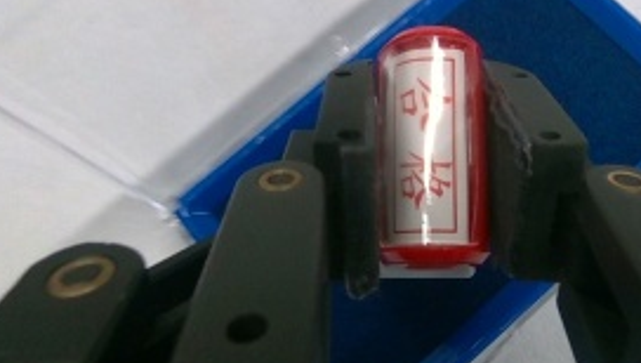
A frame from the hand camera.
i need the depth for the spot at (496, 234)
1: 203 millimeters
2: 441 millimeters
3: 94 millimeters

3

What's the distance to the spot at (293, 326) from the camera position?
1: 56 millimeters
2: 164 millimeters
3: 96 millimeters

1

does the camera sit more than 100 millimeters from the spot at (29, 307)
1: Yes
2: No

2

